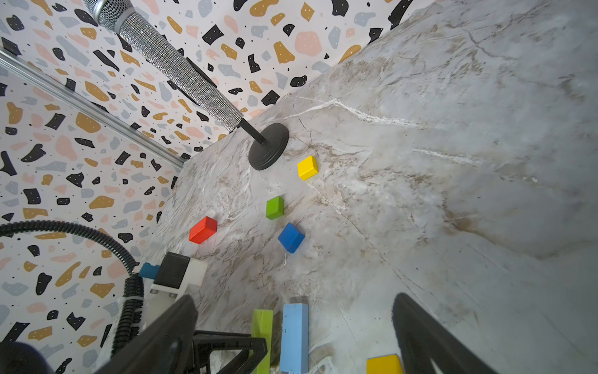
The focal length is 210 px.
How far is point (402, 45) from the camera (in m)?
0.362
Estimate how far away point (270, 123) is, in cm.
54.2
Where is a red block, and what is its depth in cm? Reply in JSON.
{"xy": [204, 229], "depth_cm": 45.2}
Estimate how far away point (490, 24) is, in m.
0.274
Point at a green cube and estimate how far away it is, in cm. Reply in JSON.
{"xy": [275, 205], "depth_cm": 35.5}
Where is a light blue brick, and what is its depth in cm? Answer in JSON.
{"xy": [296, 312], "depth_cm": 24.4}
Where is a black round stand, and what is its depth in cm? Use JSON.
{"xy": [264, 153], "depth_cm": 45.2}
